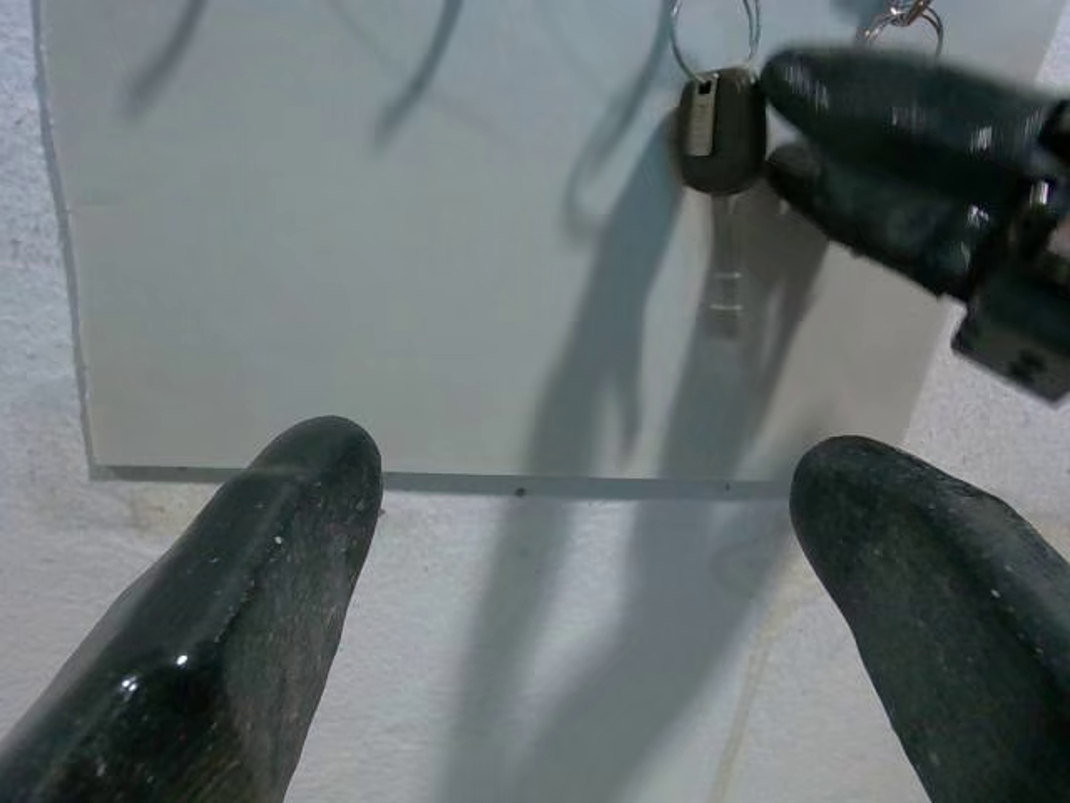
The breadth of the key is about 2.7 centimetres.
